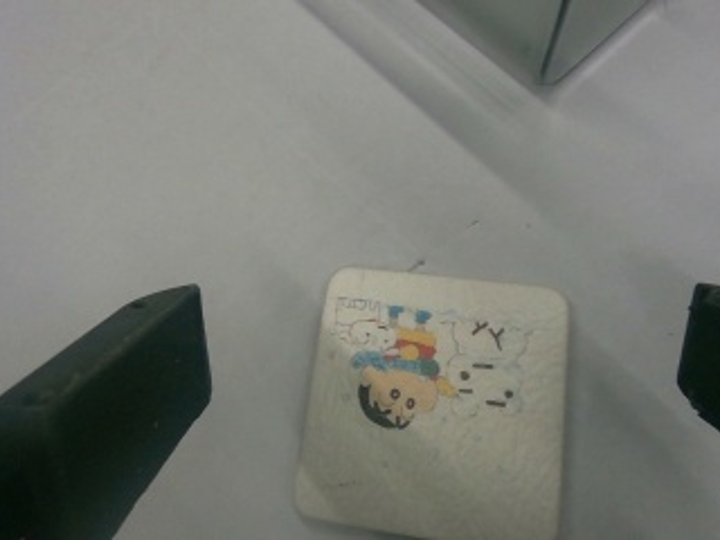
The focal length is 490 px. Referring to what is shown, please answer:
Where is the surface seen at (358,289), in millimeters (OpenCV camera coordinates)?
(0, 5, 123)

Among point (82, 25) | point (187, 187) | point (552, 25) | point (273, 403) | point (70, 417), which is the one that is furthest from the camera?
point (82, 25)

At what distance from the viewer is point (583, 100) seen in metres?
0.131

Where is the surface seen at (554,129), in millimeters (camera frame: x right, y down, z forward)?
(53, -39, 130)

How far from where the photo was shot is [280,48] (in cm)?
15.2

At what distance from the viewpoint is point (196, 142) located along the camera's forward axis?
0.484 feet

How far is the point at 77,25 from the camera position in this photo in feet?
0.548

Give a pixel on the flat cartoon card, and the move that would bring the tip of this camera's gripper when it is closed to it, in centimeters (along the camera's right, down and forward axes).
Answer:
[435,410], offset (0.0, 2.6, 0.1)

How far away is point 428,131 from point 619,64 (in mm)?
57

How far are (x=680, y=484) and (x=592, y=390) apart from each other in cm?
2.7

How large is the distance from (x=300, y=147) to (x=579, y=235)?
0.263ft

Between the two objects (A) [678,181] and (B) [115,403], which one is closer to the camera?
(B) [115,403]

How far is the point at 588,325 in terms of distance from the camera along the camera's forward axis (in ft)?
0.378

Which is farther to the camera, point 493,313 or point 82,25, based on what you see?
point 82,25

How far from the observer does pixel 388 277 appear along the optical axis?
0.123 metres

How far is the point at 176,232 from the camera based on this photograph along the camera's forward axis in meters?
0.141

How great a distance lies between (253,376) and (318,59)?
0.309ft

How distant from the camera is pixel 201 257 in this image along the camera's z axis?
0.451ft
